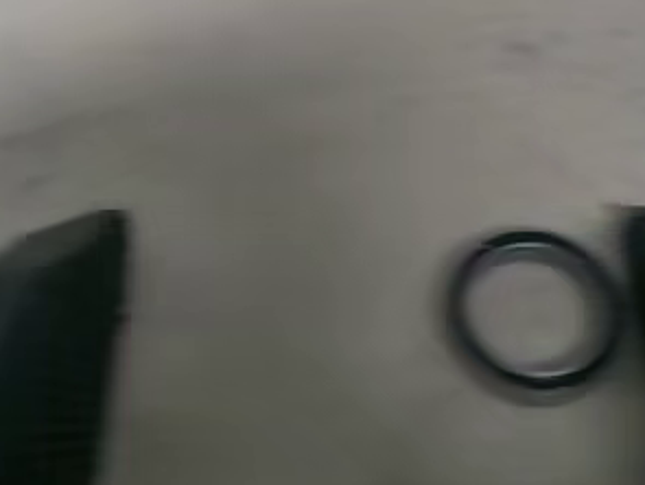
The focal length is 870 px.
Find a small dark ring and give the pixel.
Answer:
[538, 313]

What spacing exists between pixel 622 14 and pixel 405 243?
4.8cm

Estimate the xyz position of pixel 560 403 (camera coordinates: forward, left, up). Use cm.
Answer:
(9.7, -2.6, -1.7)

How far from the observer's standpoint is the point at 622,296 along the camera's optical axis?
10.2 centimetres

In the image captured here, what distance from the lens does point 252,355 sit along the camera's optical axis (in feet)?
0.33

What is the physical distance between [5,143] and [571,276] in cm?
7.4

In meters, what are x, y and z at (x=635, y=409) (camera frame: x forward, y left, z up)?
(0.096, -0.034, -0.018)

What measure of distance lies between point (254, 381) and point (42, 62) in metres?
0.06

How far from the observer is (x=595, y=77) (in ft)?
0.38

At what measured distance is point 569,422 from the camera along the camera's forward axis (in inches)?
3.79

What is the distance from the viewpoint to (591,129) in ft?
0.37

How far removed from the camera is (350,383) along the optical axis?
0.324 feet

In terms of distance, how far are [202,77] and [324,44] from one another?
1.8cm

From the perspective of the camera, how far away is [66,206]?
109 mm

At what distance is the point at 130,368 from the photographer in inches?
3.90
